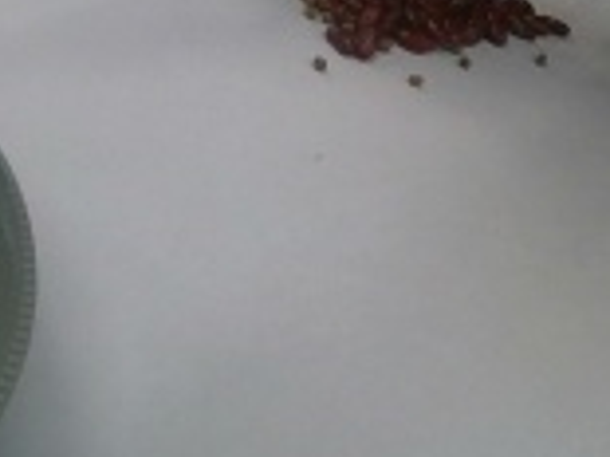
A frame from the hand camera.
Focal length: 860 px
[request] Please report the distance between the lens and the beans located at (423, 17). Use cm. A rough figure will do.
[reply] 35 centimetres.
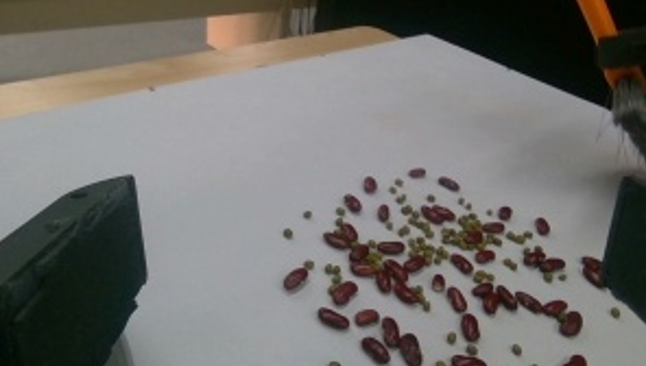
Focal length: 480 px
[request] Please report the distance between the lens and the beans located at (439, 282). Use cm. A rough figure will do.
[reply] 25 centimetres.
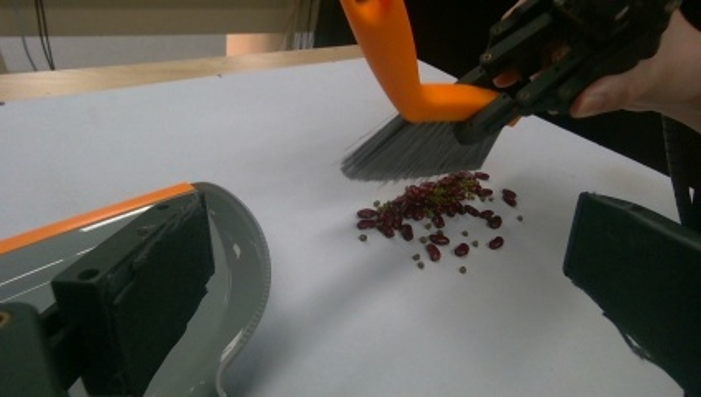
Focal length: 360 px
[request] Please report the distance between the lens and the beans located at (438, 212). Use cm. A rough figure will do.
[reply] 31 centimetres.
